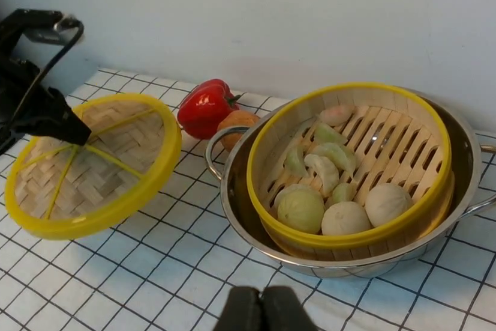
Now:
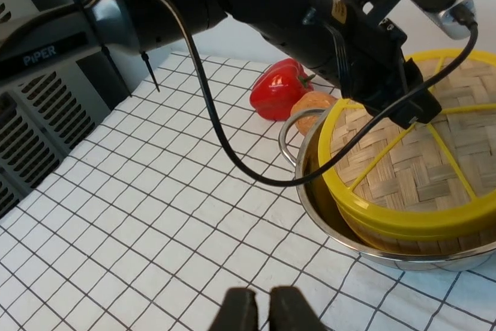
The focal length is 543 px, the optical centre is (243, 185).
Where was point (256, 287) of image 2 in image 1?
[181, 299]
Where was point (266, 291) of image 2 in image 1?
[190, 302]
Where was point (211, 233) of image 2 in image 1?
[136, 247]
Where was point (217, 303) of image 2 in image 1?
[140, 315]
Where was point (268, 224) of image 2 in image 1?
[194, 238]
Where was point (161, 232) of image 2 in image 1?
[84, 246]
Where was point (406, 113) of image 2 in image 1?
moved
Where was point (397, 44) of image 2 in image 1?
moved
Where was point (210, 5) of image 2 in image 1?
moved
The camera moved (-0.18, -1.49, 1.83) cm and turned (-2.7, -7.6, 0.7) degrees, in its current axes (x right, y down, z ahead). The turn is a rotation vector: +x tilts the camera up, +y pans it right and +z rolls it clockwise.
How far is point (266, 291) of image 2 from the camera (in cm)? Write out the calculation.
Match in image 1: (190, 302)
Lens distortion: small
Corrected for the turn = (190, 302) rotated by (2.7, 7.6, -0.7) degrees = (264, 275)
Disparity in y = 275 - 291 = -16 px
Pixels from centre = 275 - 185 = 90 px
Depth = (focal length * move down - pixels from centre * move ahead) / disparity = (543 * (-1.49) - 90 * 1.83) / (-16) = (-809.07 - 164.7) / (-16) = -973.77 / (-16) = 60.9 cm
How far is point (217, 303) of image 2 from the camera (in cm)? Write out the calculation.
Match in image 1: (140, 315)
Lens distortion: small
Corrected for the turn = (140, 315) rotated by (2.7, 7.6, -0.7) degrees = (215, 287)
Disparity in y = 287 - 303 = -16 px
Pixels from centre = 287 - 185 = 102 px
Depth = (focal length * move down - pixels from centre * move ahead) / disparity = (543 * (-1.49) - 102 * 1.83) / (-16) = (-809.07 - 186.66) / (-16) = -995.73 / (-16) = 62.2 cm
